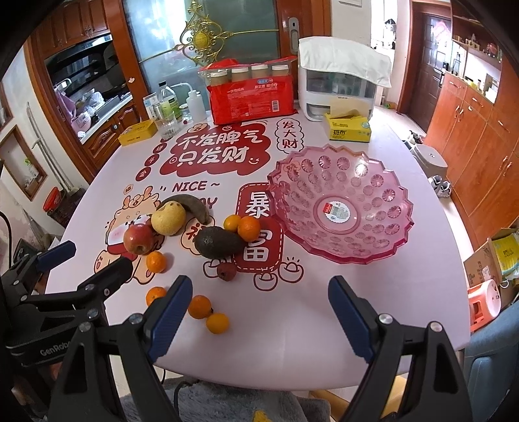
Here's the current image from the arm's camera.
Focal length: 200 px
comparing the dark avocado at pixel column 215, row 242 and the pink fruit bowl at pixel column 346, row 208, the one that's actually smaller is the dark avocado.
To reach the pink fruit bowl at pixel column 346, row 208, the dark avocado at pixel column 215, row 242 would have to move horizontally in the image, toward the right.
